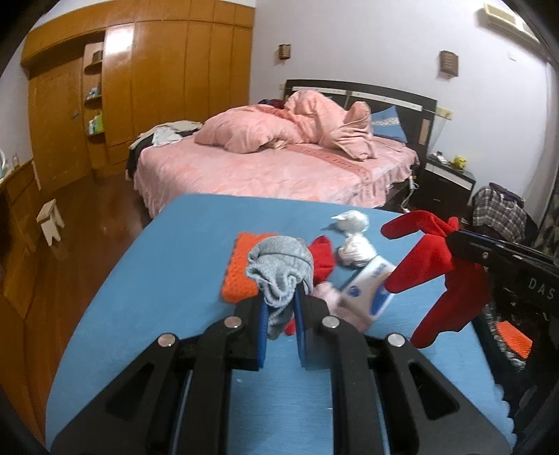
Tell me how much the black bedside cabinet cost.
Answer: I can't tell what the bedside cabinet cost from a photo.
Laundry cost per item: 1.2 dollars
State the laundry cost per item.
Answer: The laundry cost is 1.2 dollars per item.
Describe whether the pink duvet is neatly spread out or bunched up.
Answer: The pink duvet is bunched up in a heap.
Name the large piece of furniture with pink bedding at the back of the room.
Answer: A bed.
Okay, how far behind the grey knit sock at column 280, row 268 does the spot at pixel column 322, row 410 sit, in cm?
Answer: 3.8cm
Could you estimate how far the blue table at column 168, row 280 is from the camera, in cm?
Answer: 27.2cm
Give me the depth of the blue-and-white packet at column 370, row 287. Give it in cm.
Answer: 24.3cm
